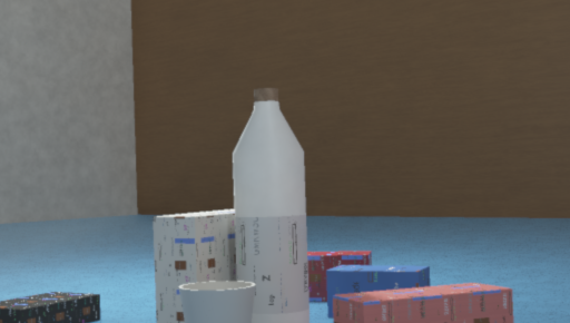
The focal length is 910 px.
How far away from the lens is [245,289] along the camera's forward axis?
3.112ft

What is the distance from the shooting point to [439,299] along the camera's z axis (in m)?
0.980

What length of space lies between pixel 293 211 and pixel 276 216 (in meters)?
0.023

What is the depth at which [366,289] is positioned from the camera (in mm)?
1278

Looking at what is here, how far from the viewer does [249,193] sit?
1.092 metres

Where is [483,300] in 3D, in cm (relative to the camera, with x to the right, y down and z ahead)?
(21.5, 15.0, 100.3)

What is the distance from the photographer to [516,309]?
1339 mm

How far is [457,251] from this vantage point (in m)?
2.316

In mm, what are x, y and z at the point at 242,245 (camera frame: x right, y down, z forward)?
(-52, 102, 1101)

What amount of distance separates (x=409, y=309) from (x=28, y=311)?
1.734 ft

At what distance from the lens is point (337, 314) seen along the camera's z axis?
3.258 feet

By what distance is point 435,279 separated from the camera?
1.734 metres

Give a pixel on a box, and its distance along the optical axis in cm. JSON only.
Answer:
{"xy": [36, 313], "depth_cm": 121.1}
